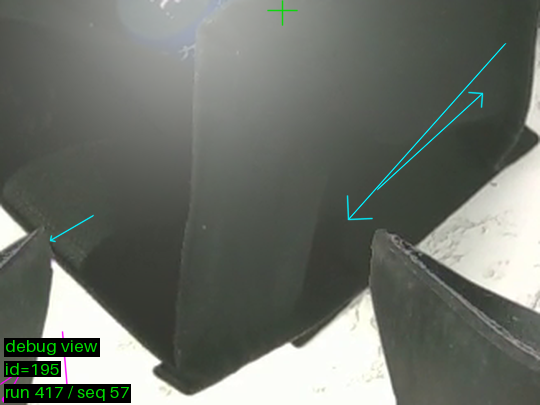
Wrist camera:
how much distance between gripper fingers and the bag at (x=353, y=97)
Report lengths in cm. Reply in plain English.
The straight-line distance between the gripper tips and the bag at (x=353, y=97) is 11.9 cm.
